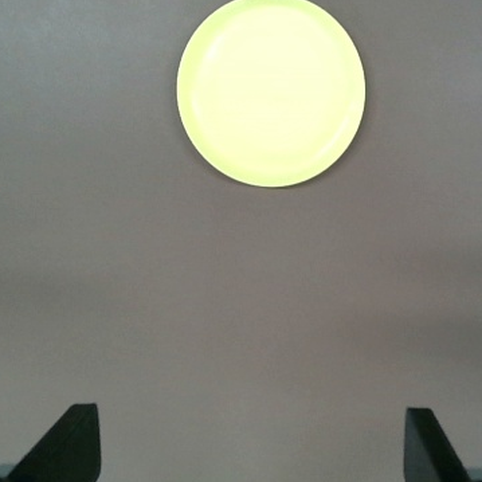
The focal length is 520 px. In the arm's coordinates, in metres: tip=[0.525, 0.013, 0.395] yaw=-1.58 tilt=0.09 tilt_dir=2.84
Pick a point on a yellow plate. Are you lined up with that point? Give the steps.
Yellow plate: pixel (271, 87)
Going straight down, the gripper lands at: (287, 213)
Error right in the picture ≈ -0.015 m
Error up in the picture ≈ 0.129 m
Picture right, in the arm's axes = (cos(yaw), sin(yaw)) = (cos(-1.58), sin(-1.58)) = (-0.009, -1.000)
Picture up, in the arm's axes = (-sin(yaw), cos(yaw)) = (1.000, -0.009)
Move = error right × picture right + error up × picture up = -0.015 × (-0.009, -1.000) + 0.129 × (1.000, -0.009) = (0.129, 0.014) m
Target = tip + move = (0.525, 0.013) + (0.129, 0.014) = (0.654, 0.027) m
Distance to move = √(0.129² + 0.014²) = 0.130 m
Lined up (within 0.02 m)? 0.130 ≥ 0.02, so no
